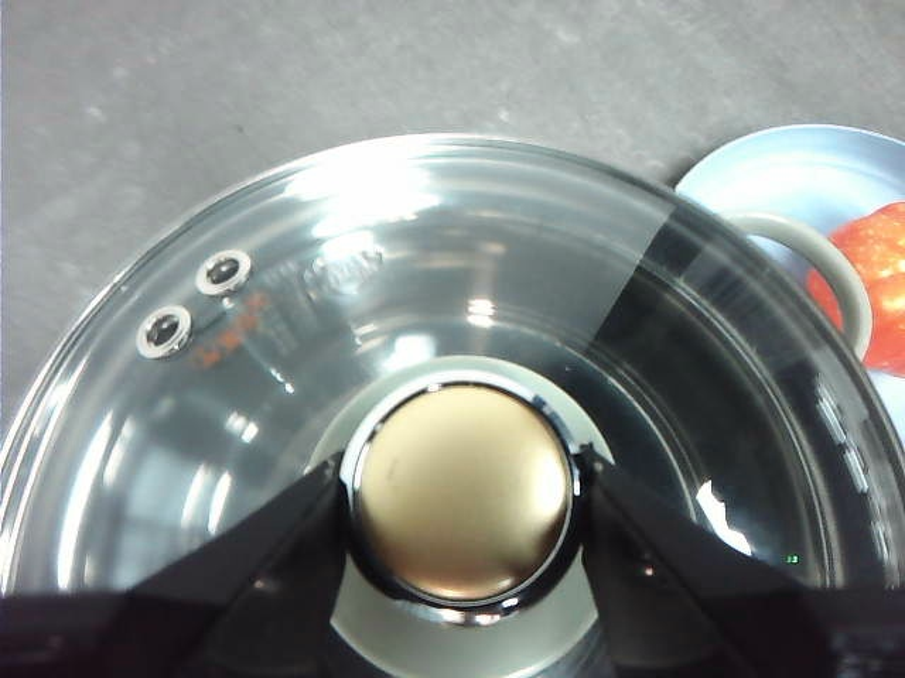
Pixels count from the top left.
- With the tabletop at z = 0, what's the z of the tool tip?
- 182 mm
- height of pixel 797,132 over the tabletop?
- 18 mm
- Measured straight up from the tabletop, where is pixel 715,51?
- 0 mm
